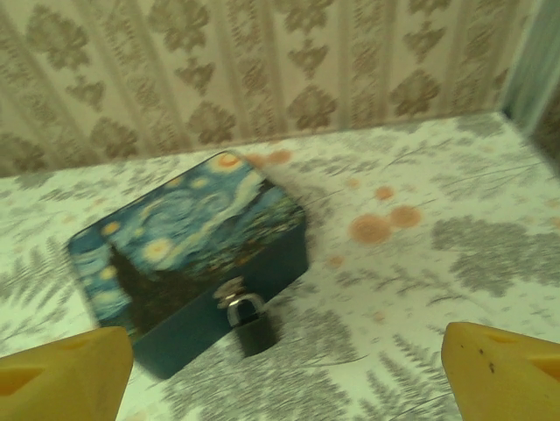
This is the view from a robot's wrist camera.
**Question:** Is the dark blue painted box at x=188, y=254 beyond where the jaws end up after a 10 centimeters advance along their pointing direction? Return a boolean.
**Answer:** true

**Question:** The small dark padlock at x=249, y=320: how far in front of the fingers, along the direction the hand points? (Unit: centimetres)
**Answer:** 14

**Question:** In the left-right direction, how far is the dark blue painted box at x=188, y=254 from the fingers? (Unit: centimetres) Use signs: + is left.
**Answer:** 7

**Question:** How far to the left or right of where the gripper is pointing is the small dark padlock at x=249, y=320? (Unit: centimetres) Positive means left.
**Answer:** 3

